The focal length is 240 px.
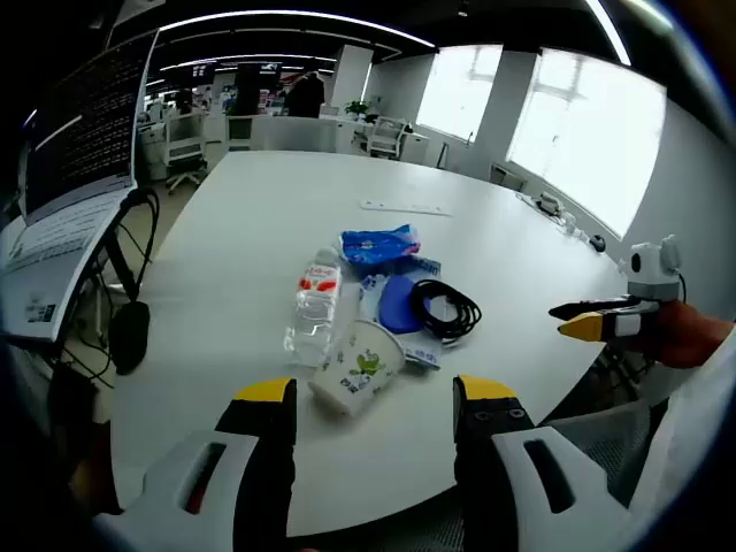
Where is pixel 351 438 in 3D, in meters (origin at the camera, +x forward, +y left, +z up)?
(0.196, 0.023, -0.159)

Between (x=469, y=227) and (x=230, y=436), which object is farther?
(x=469, y=227)

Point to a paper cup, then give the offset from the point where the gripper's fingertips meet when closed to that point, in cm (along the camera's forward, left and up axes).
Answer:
[360,368], offset (7.8, 1.0, -3.2)

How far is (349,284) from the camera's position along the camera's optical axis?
0.365 m

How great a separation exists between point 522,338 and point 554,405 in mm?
136

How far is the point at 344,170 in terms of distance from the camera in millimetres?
826

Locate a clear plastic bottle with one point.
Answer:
(312,308)

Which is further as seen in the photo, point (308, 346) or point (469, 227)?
point (469, 227)

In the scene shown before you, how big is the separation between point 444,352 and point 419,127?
469.2cm

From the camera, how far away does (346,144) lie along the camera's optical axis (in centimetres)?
309.9

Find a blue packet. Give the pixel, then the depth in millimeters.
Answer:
[377,245], 407 millimeters

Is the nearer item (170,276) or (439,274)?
(170,276)

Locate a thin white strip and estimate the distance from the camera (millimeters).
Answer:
(403, 208), 652 millimeters

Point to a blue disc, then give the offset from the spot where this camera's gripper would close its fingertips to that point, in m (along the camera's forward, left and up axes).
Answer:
(398,303), offset (0.218, -0.036, 0.010)

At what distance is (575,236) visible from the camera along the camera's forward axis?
1.163 metres

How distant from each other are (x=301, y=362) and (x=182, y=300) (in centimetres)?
19.6

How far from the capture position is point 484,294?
0.427 metres

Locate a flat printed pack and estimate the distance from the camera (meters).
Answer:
(423,349), 0.291 meters

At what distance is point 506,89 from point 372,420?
3.694 meters

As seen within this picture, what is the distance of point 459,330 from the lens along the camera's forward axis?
12.38 inches

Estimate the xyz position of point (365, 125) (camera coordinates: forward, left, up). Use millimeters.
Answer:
(2989, 139, 2100)

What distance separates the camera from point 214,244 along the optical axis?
0.363 m

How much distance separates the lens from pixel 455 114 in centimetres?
321.6
